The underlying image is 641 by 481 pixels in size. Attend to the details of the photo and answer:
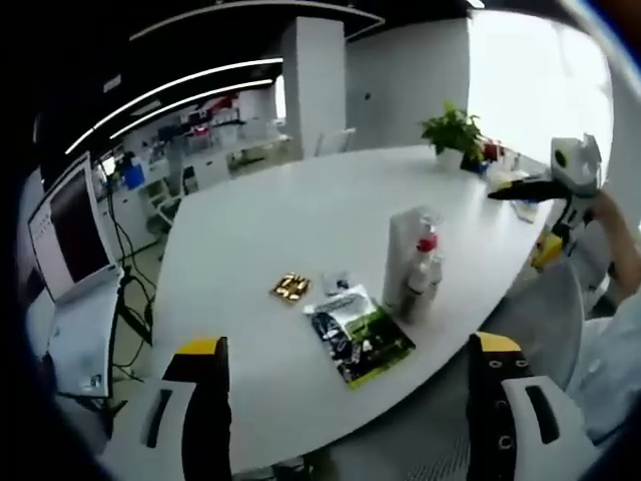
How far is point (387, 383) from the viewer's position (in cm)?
24.1

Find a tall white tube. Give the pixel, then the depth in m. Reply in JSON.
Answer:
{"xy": [404, 244], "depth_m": 0.247}

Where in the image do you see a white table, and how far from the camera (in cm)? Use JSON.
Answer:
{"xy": [290, 205], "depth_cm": 66.7}

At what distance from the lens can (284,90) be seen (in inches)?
90.16

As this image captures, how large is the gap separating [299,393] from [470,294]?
1.131 ft

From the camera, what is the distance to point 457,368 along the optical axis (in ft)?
0.808

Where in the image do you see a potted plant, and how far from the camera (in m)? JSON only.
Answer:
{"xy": [453, 130], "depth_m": 0.844}

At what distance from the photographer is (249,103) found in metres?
3.880

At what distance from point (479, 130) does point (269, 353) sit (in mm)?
1229

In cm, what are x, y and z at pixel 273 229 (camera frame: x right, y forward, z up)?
(-18.3, 55.6, 4.6)

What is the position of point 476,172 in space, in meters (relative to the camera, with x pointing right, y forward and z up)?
(0.782, 0.995, 0.429)

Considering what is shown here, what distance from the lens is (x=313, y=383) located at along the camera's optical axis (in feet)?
0.806

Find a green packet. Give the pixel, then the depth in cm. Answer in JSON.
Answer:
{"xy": [358, 333], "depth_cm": 30.6}

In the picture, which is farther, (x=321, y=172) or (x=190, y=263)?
(x=321, y=172)

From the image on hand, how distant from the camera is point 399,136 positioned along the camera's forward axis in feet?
8.648

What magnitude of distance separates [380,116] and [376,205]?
108.62 inches

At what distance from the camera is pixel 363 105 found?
2.797 m

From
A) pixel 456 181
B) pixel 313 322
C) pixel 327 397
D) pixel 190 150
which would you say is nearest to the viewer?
pixel 327 397

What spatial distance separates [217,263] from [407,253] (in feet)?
1.410

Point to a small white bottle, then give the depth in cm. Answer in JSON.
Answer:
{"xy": [416, 291], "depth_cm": 26.8}

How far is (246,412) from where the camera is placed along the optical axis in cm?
20.1

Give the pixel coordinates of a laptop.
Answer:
(70, 225)

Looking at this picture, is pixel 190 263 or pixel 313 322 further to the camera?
pixel 190 263
